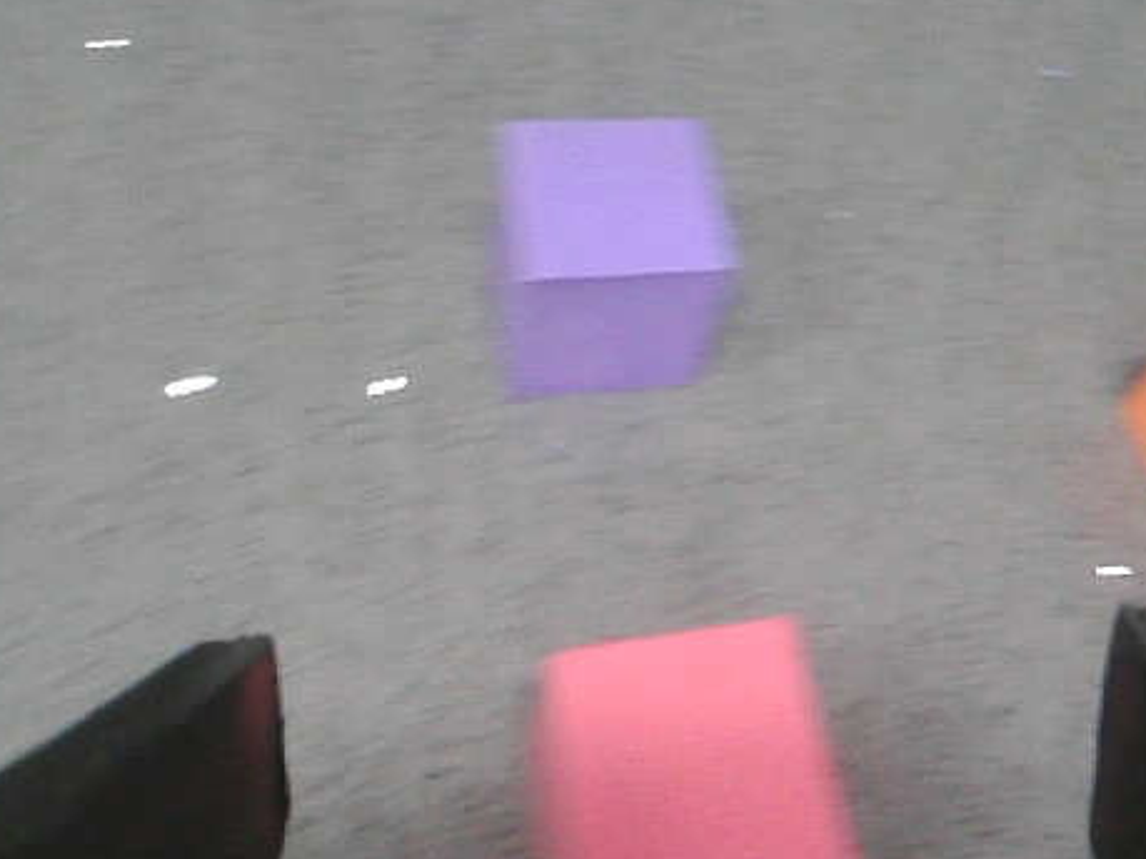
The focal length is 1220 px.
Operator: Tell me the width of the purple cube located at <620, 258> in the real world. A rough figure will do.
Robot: Just about 7 cm.
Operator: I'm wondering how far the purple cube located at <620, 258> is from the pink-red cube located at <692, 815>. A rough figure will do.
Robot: Somewhere around 16 cm.
